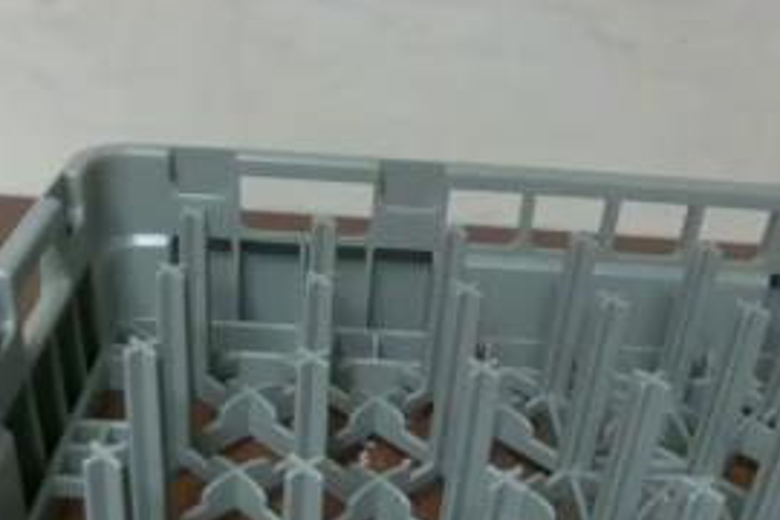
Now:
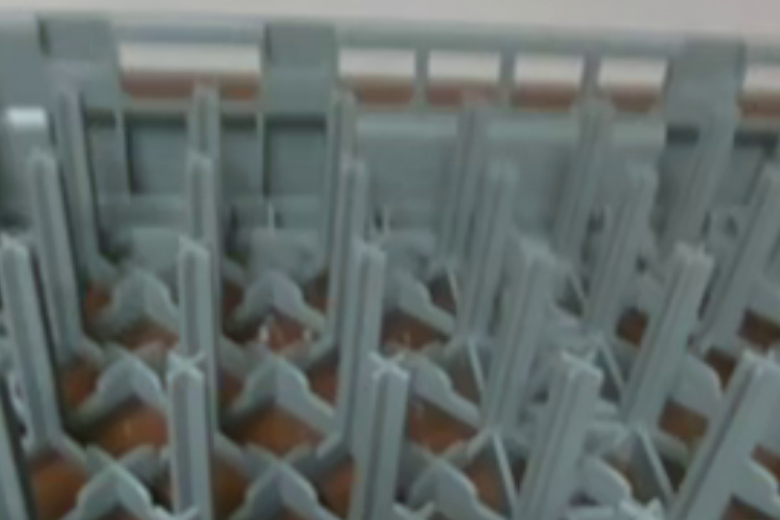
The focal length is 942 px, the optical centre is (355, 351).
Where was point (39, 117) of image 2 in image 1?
[161, 241]
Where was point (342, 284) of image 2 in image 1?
[448, 406]
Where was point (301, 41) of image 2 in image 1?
[413, 181]
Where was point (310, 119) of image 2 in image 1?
[417, 254]
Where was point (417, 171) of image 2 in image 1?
[519, 308]
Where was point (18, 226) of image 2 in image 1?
[133, 343]
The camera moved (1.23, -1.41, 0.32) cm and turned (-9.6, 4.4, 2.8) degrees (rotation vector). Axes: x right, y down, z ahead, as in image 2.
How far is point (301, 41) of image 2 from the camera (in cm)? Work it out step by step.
Match in image 1: (413, 181)
Lens distortion: small
Without the rotation = (413, 181) rotated by (9.6, -4.4, -2.8) degrees = (329, 11)
Parallax in y = 11 - 41 = -30 px
Pixels from centre = 11 - 351 = -340 px
Depth = (focal length × move down - pixels from centre × move ahead) / parallax = (942 × (-1.41) - (-340) × 0.32) / (-30) = (-1328.22 - (-108.8)) / (-30) = -1219.42 / (-30) = 40.6 cm
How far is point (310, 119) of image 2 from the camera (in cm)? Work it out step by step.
Match in image 1: (417, 254)
Lens distortion: small
Without the rotation = (417, 254) rotated by (9.6, -4.4, -2.8) degrees = (336, 89)
Parallax in y = 89 - 119 = -30 px
Pixels from centre = 89 - 351 = -262 px
Depth = (focal length × move down - pixels from centre × move ahead) / parallax = (942 × (-1.41) - (-262) × 0.32) / (-30) = (-1328.22 - (-83.84)) / (-30) = -1244.38 / (-30) = 41.5 cm
